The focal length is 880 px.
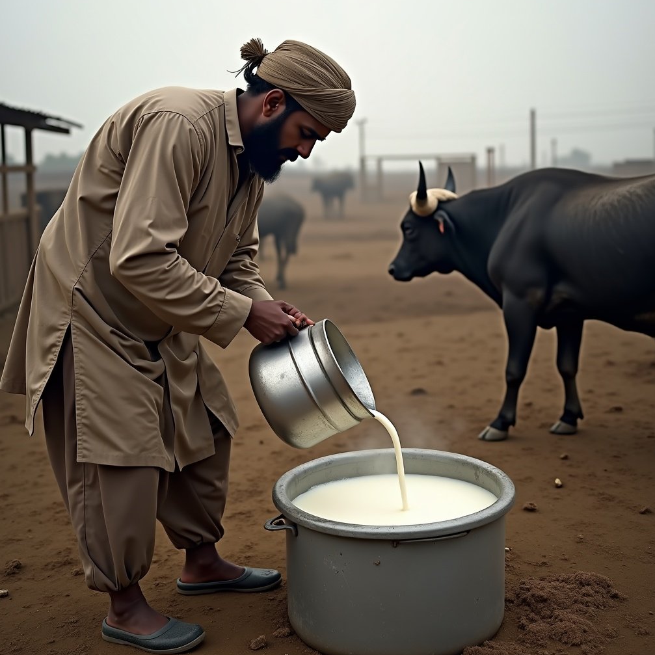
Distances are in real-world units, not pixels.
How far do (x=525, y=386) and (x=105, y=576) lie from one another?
4.05m

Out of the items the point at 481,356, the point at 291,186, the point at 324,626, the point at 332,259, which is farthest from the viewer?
the point at 291,186

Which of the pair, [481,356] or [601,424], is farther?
[481,356]

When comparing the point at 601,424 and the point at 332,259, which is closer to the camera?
the point at 601,424

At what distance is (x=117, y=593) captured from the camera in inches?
105

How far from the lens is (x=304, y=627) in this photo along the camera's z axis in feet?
8.50

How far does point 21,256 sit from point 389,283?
16.1 ft

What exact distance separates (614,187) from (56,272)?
3.10 m

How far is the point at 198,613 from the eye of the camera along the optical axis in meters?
2.93

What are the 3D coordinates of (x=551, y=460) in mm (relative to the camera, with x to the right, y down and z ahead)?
(1141, 675, 4462)

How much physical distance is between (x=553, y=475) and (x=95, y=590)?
2342 millimetres

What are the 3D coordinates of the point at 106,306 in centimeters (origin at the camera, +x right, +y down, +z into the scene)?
(-64, -6, 254)

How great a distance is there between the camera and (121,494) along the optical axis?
251 centimetres

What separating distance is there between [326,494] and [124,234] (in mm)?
1088

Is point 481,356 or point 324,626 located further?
point 481,356

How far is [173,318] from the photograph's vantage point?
7.91 ft

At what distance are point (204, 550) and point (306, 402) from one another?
0.88 m

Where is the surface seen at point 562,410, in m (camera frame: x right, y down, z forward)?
(1.43, 0.51, 5.34)

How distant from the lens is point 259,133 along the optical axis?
2.58 metres

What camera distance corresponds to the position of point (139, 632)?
265cm

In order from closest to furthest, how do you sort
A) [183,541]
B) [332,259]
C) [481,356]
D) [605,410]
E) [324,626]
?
[324,626], [183,541], [605,410], [481,356], [332,259]

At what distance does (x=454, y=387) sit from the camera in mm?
6086

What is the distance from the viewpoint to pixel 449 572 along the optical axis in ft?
7.81
